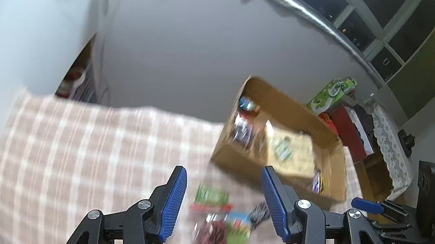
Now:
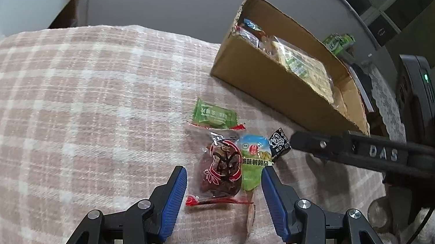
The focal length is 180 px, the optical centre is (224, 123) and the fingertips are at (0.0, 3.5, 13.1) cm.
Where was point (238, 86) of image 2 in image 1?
[232, 170]
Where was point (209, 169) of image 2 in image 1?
[205, 236]
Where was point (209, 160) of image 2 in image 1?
[205, 230]
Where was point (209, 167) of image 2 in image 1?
[204, 235]
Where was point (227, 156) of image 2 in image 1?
[217, 229]
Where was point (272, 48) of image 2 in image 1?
[263, 135]
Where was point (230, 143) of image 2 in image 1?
[220, 220]
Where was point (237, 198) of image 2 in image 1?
out of view
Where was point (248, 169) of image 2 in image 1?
[232, 236]
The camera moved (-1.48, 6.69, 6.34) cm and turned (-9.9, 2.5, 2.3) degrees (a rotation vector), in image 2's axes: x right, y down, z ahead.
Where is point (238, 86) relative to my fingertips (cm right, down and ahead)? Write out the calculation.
Same point in image 1: (232, 170)
Lens distortion: small
Corrected for the turn = (232, 170) rotated by (9.9, -2.5, -2.3) degrees = (225, 138)
Disparity in y = 138 - 86 = 52 px
Pixels from centre = 138 - 123 = 15 px
Depth = (focal length * move down - pixels from centre * move ahead) / disparity = (180 * 6.69 - 15 * 6.34) / 52 = (1204.2 - 95.1) / 52 = 1109.1 / 52 = 21.3 cm
Right of the camera ~ 1.7 cm
Down from the camera ~ -4.6 cm
From the fingertips = (right, down, depth) - fingertips = (1.7, -4.6, 21.3) - (0.0, 3.5, 13.1) = (1.7, -8.1, 8.2) cm
Between the fingers? no
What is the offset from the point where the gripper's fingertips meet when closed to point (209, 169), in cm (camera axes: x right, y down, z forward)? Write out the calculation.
Same point in image 1: (205, 236)
Lens distortion: too large to triangulate
Estimated depth ~ 12.7 cm
Right of the camera = (x - centre x) * depth / focal length = (209 - 224) * 12.7 / 180 = -1.1 cm
Down from the camera = (y - centre y) * depth / focal length = (169 - 123) * 12.7 / 180 = 3.2 cm
From the fingertips = (right, down, depth) - fingertips = (-1.1, 3.2, 12.7) - (0.0, 3.5, 13.1) = (-1.1, -0.3, -0.4) cm
Between the fingers? yes
